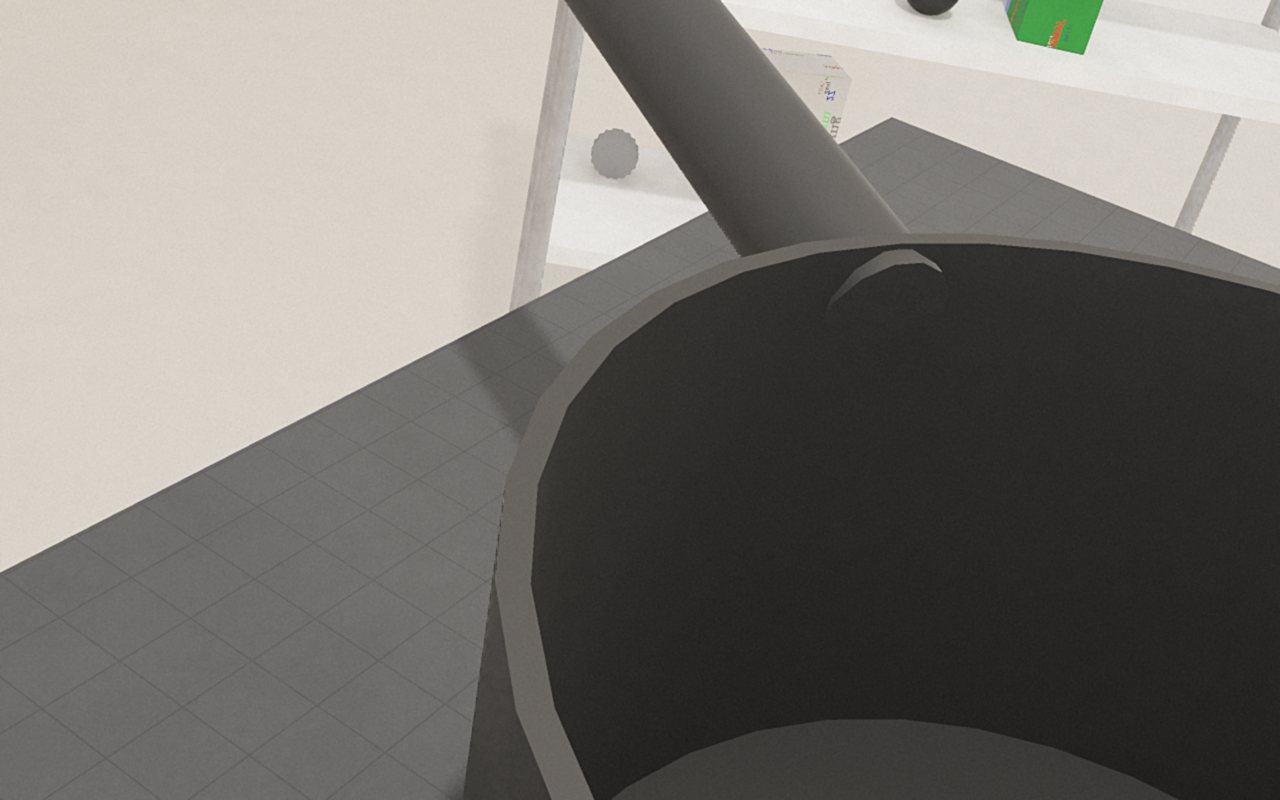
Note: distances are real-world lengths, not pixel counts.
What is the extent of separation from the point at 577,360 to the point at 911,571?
0.099m

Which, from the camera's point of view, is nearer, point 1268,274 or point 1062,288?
point 1062,288

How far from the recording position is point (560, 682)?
183 millimetres

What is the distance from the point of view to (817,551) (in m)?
0.221

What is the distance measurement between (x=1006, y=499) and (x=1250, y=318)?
0.148ft

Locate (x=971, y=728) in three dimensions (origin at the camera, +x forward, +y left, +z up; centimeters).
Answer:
(25.0, -5.8, -5.8)

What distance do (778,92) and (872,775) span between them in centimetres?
11.2

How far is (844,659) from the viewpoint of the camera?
0.780ft

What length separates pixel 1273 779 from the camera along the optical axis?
234 millimetres

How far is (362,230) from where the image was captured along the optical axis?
2347 mm

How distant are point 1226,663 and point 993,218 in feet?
0.835

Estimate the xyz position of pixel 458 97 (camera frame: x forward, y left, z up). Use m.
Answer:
(2.920, 0.373, 0.622)

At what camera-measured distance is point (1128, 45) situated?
1.301m

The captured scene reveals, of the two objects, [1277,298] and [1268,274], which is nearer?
[1277,298]

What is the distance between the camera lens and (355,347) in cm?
204.0

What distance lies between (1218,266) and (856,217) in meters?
0.312

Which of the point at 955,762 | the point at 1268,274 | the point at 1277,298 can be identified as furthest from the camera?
the point at 1268,274

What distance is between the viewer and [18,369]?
184.2 centimetres

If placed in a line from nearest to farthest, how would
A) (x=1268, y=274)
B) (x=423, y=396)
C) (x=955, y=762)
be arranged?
(x=955, y=762) < (x=423, y=396) < (x=1268, y=274)

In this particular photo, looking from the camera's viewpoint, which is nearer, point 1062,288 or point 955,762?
point 1062,288

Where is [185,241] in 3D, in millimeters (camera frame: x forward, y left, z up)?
(2206, 706, 246)

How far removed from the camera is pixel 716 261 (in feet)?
1.305

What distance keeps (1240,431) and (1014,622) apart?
0.160 ft
